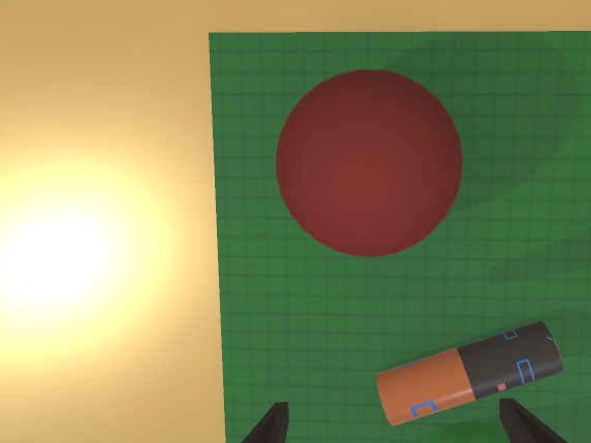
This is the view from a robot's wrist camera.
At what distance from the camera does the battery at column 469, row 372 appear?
7.5 in
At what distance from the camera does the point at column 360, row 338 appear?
8.4 in
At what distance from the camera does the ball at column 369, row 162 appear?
5.5 in
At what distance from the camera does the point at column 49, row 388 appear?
9.4 in
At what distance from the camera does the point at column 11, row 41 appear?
8.4 in
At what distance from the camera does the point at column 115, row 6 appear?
8.0 in
